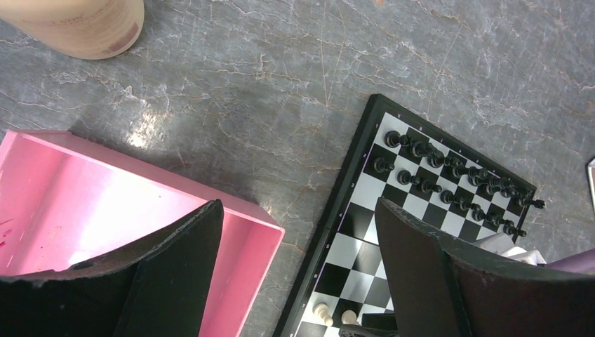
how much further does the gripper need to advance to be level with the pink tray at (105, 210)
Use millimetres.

Estimated 45mm.

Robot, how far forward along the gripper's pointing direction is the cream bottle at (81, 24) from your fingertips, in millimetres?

Roughly 73mm ahead of the tips.

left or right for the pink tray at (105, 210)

I'd say left.

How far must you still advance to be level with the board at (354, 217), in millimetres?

Estimated 75mm.

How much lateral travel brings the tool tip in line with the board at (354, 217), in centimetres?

Probably 5.4cm right.

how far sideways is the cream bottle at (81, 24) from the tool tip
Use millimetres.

About 111mm left, I think.

